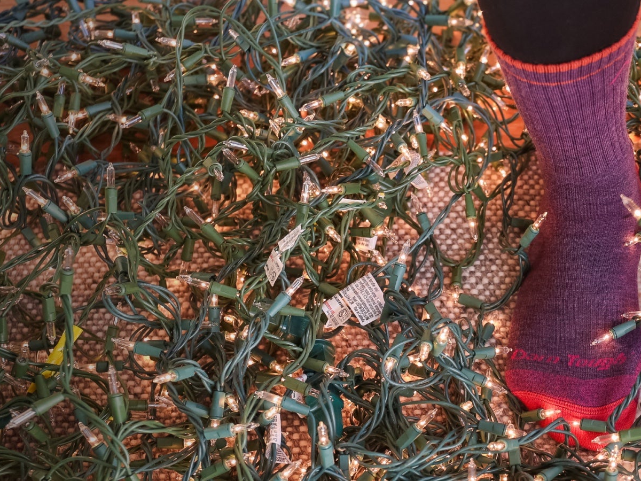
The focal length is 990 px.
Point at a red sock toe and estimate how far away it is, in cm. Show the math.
Location: (577, 417)
Opposite edges: (512, 394), (632, 426)
Size in pixels = √((632 - 512)² + (426 - 394)²) = 124 px
Real size ≈ 9.0 cm
Distance from the camera = focal length · real size / size in pixels = 990 · 9.0 / 124 = 71.9 cm
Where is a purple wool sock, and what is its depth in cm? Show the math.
Location: (578, 241)
Opposite edges: (581, 59), (581, 444)
Size in pixels = 444 - 59 = 385 px
Real size ≈ 27.9 cm
Distance from the camera = focal length · real size / size in pixels = 990 · 27.9 / 385 = 71.7 cm
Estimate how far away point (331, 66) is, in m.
0.807
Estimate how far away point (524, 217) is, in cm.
81.0
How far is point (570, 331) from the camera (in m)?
0.715
